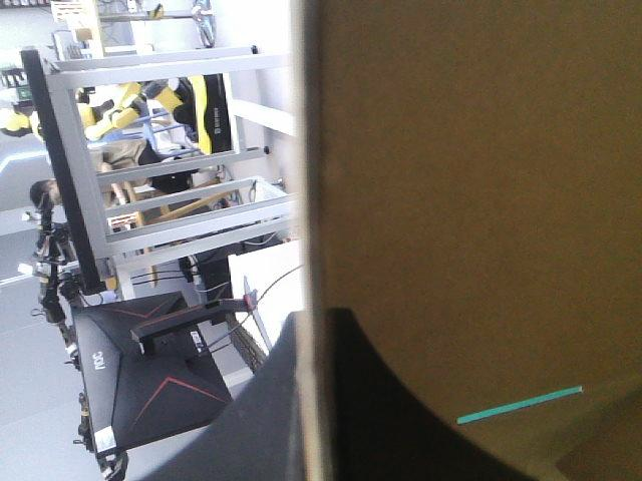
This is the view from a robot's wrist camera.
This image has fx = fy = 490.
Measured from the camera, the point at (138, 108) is 102.9 inches away.
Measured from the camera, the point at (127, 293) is 71.5 inches away.
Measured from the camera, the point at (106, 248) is 60.8 inches away.
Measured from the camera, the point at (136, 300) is 65.4 inches away.
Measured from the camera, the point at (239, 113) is 99.1 inches away.
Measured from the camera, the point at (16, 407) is 115.6 inches away.
